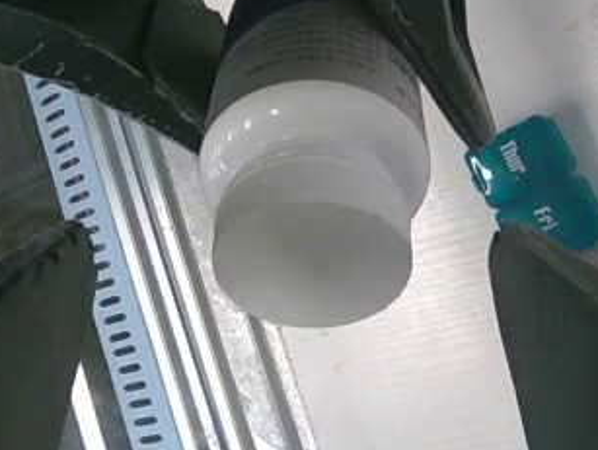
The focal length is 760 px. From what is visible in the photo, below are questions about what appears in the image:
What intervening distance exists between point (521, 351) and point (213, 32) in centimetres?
12.5

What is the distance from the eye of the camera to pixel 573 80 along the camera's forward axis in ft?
1.053

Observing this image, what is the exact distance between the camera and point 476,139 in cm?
19.8

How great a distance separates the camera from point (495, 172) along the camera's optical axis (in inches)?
12.54

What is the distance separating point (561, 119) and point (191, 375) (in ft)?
0.820

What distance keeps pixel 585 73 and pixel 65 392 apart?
263 millimetres

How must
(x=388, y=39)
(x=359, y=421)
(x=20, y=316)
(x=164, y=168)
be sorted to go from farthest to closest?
(x=164, y=168) > (x=359, y=421) > (x=388, y=39) > (x=20, y=316)

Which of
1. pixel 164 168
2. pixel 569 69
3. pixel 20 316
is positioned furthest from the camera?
pixel 164 168

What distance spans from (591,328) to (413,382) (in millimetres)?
286

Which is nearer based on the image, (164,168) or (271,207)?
(271,207)

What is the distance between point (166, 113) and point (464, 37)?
8.0 cm

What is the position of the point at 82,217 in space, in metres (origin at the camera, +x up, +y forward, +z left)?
(0.005, 0.469, 0.133)

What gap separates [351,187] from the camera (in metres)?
0.139

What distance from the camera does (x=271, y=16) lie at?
0.562 ft

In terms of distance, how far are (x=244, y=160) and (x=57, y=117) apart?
1.136 ft

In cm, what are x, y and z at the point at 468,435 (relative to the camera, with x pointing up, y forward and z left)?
(-9.9, 37.0, -8.0)

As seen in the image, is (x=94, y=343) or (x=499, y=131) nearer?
(x=499, y=131)

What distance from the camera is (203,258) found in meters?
0.431

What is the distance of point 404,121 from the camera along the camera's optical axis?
0.154 m

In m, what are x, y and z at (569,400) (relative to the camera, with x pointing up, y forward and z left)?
(-0.024, 0.109, -0.038)

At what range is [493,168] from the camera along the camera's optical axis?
0.319 meters

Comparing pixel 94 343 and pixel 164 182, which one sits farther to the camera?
pixel 94 343

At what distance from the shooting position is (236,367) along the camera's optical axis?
43.1 cm
